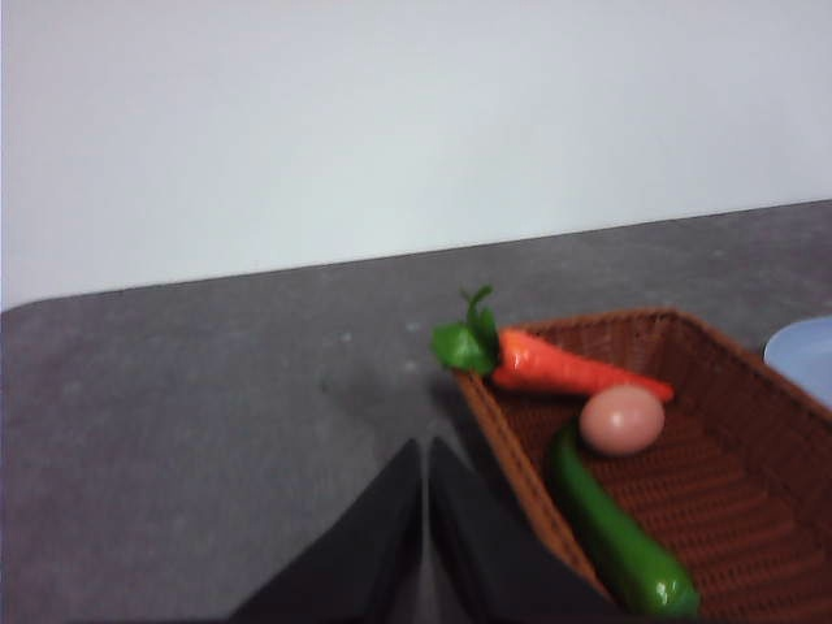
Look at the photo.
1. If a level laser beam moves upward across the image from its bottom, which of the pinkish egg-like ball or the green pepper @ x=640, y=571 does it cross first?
the green pepper
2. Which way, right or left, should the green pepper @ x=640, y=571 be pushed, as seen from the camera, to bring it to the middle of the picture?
left
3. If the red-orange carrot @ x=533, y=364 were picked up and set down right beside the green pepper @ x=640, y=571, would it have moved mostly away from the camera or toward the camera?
toward the camera
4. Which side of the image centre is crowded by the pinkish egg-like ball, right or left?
right
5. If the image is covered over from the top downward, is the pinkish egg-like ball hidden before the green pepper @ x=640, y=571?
yes
